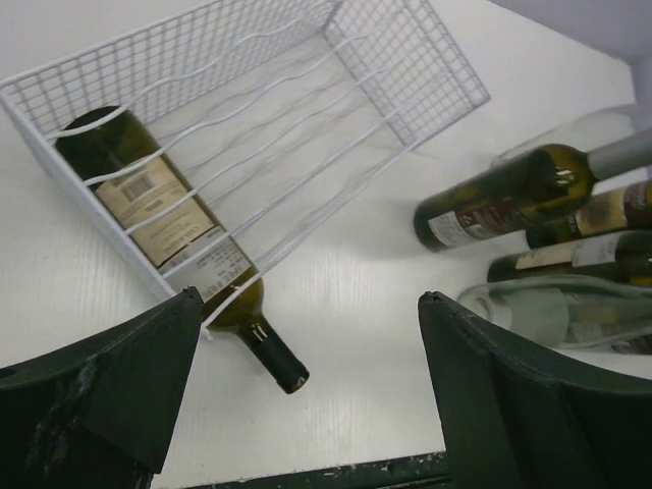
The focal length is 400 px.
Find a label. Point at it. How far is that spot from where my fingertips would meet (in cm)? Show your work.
Where the fingertips would meet: pixel (311, 299), depth ≈ 14.9 cm
Label: pixel (557, 254), depth ≈ 47.0 cm
Forward = object depth - fingertip depth = 47.0 - 14.9 = 32.1 cm
Right of the fingertips ≈ 27.9 cm
Down from the fingertips ≈ -1.3 cm
Total distance = √(forward² + right² + down²) = √(32.1² + 27.9² + (-1.3)²) = 42.6 cm
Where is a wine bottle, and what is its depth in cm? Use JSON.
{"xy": [618, 209], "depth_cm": 48.6}
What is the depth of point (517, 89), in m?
0.668
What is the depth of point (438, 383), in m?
0.127
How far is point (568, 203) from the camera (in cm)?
35.6
